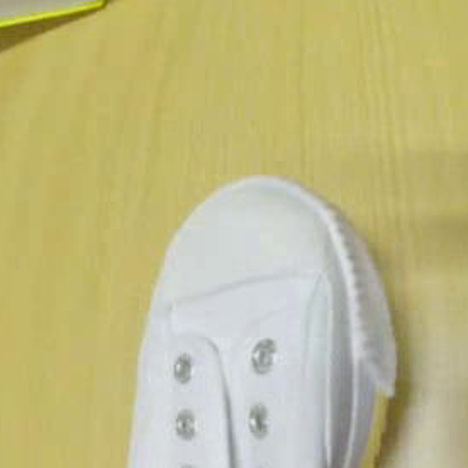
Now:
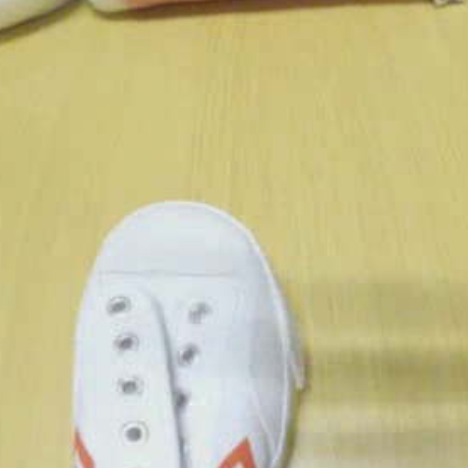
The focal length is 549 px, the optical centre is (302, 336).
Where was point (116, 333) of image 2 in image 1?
out of view
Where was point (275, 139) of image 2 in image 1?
out of view
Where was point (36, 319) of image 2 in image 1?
out of view
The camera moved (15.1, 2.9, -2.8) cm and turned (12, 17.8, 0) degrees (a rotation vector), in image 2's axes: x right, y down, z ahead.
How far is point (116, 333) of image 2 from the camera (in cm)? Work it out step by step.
Same point in image 1: out of view, so can't triangulate
Depth by eye ≈ 18.6 cm
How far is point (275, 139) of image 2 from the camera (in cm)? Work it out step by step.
Same point in image 1: out of view, so can't triangulate
Depth by eye ≈ 28.2 cm
